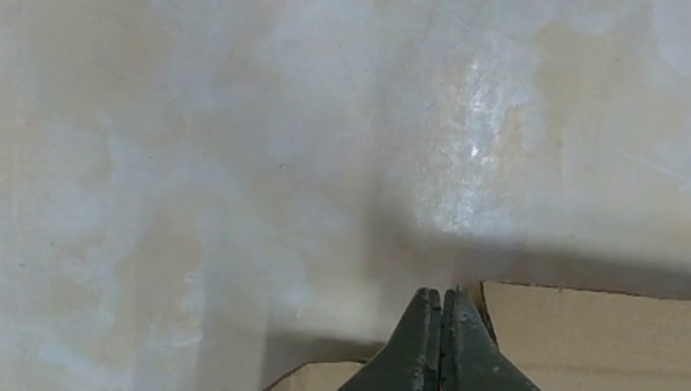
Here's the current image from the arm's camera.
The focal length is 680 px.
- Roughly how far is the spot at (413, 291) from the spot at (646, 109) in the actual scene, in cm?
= 7
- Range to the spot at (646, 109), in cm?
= 15
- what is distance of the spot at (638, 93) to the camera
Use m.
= 0.15
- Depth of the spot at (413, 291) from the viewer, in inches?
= 6
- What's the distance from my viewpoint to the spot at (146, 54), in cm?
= 13
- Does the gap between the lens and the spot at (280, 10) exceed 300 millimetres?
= no
